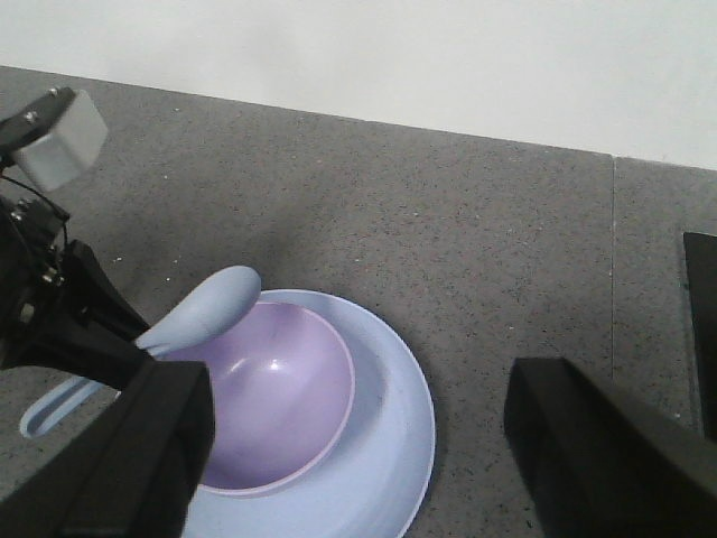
Q1. Estimate how far from the lens the point at (150, 389) is.
A1. The point at (150, 389) lies at roughly 9.6 cm from the camera.

Q2. Estimate how far from the lens the point at (258, 101) is.
A2. The point at (258, 101) lies at roughly 68.8 cm from the camera.

Q3. Estimate how far from the lens the point at (225, 70) is.
A3. The point at (225, 70) lies at roughly 66.9 cm from the camera.

Q4. Estimate how far from the lens the point at (606, 313) is.
A4. The point at (606, 313) lies at roughly 45.7 cm from the camera.

Q5. Estimate how far from the lens the point at (518, 111) is.
A5. The point at (518, 111) lies at roughly 58.9 cm from the camera.

Q6. Estimate how far from the lens the point at (132, 396) is.
A6. The point at (132, 396) lies at roughly 9.5 cm from the camera.

